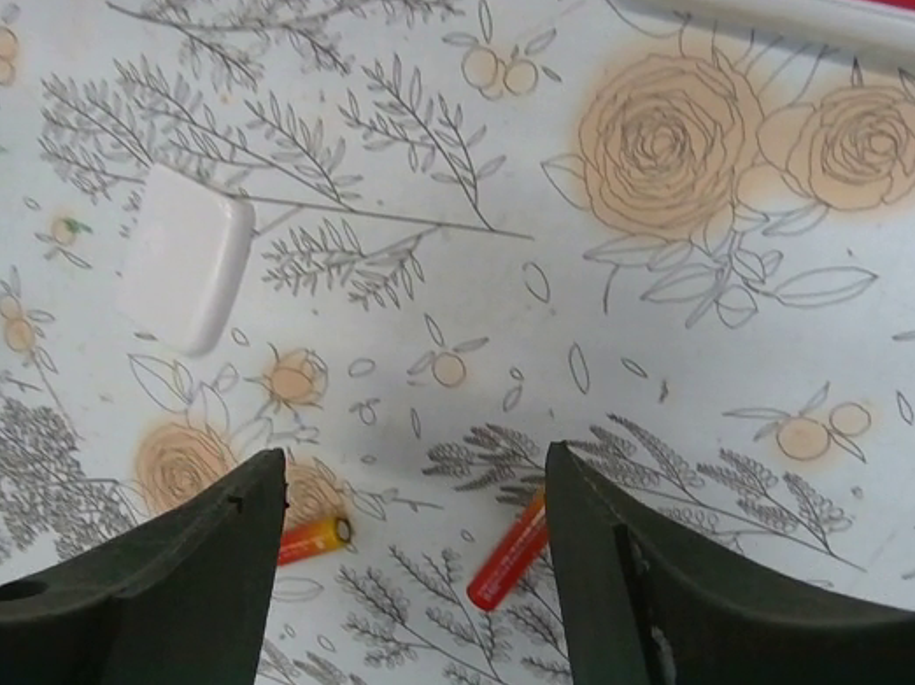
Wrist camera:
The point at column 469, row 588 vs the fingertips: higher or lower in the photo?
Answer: The point at column 469, row 588 is lower in the photo.
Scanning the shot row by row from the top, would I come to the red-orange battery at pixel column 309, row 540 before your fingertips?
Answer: No.
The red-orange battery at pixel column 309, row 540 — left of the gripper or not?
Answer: yes
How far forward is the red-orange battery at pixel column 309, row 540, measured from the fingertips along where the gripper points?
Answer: The red-orange battery at pixel column 309, row 540 is 1.3 cm ahead.
